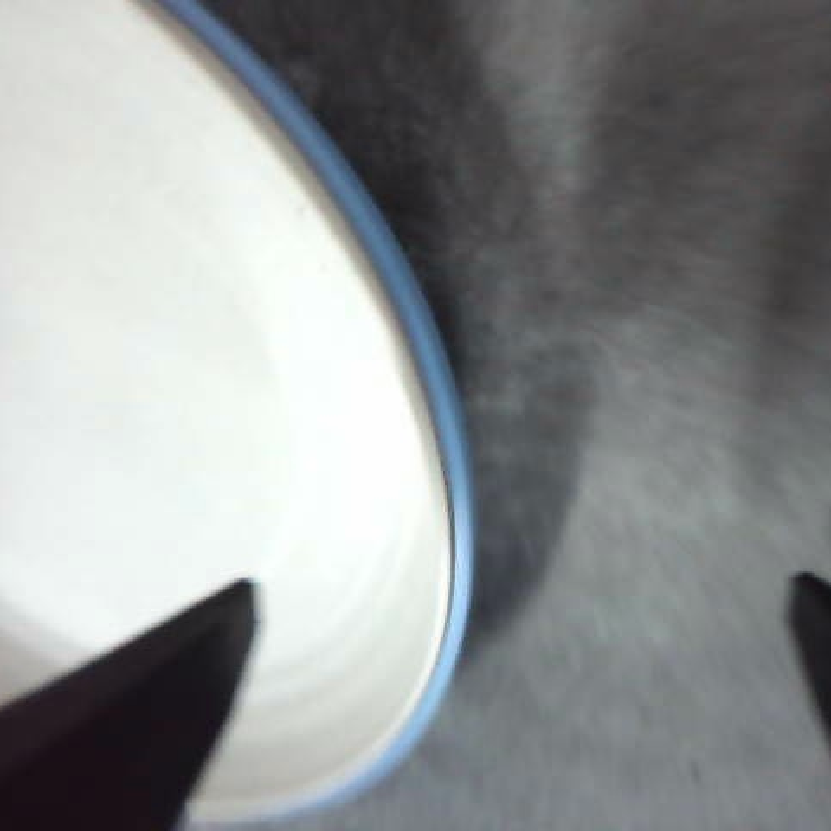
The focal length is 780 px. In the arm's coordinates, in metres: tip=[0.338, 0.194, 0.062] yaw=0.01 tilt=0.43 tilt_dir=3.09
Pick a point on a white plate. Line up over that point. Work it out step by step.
White plate: at (193, 397)
Spot straight below the gripper: (607, 505)
Error right in the image ~ -0.103 m
Error up in the image ~ 0.008 m
Image right, in the arm's axes = (cos(yaw), sin(yaw)) = (cos(0.01), sin(0.01)) = (1.000, 0.010)
Image up, in the arm's axes = (-sin(yaw), cos(yaw)) = (-0.010, 1.000)
Move = error right * image right + error up * image up = -0.103 * (1.000, 0.010) + 0.008 * (-0.010, 1.000) = (-0.103, 0.007) m
New position = tip + move = (0.338, 0.194) + (-0.103, 0.007) = (0.235, 0.201) m
Length of the move = sqrt((-0.103)**2 + 0.007**2) = 0.103 m
Lined up already (within 0.02 m)? 0.103 >= 0.02, so no
